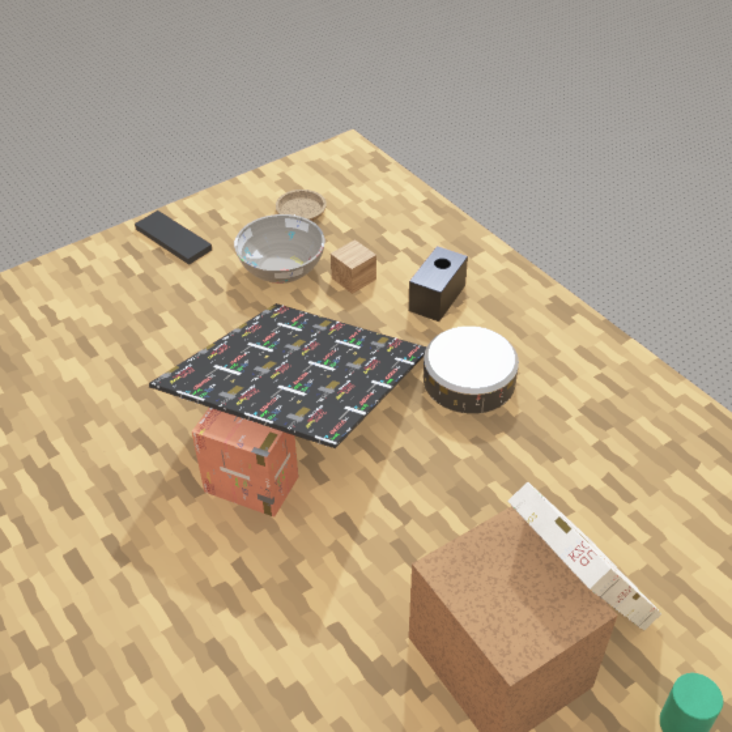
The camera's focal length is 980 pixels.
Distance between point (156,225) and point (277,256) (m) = 0.14
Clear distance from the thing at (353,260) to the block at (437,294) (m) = 0.05
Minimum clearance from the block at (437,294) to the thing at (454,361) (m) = 0.04
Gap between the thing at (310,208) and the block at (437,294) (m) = 0.15
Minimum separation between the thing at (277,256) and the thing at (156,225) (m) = 0.04
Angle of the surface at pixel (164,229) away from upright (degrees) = 90
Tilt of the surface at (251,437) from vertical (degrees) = 90
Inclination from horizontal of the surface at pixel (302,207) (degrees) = 0
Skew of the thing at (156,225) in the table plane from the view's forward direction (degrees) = 47
